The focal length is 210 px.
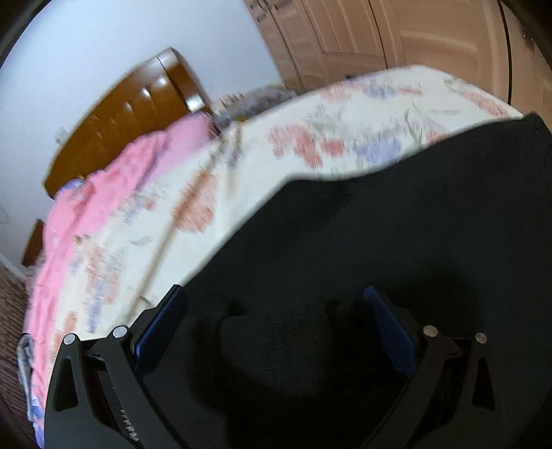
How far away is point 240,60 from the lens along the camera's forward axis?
3.950 feet

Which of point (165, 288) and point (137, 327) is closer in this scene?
point (137, 327)

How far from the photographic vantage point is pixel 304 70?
965mm

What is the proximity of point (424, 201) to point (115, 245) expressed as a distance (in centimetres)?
44.3

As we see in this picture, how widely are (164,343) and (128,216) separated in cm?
37.0

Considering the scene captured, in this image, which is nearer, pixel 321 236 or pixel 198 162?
pixel 321 236

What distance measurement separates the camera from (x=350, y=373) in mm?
79

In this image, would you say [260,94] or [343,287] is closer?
[343,287]

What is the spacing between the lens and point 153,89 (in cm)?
106.1

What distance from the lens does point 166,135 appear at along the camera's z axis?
103.8cm

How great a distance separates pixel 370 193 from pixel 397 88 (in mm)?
293

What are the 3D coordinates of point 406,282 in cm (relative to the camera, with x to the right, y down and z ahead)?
(7.5, 3.1, 10.4)

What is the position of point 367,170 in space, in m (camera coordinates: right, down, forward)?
(0.088, -0.055, 0.185)

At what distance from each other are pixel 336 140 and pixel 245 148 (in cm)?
13.4

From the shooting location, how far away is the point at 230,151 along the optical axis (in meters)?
0.300

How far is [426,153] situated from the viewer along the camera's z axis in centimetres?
13.9

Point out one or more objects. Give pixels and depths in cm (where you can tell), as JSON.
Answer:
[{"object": "wooden headboard", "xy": [131, 114], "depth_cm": 110.0}, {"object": "pink quilt", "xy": [86, 207]}]

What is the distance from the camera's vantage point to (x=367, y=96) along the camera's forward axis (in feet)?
0.911
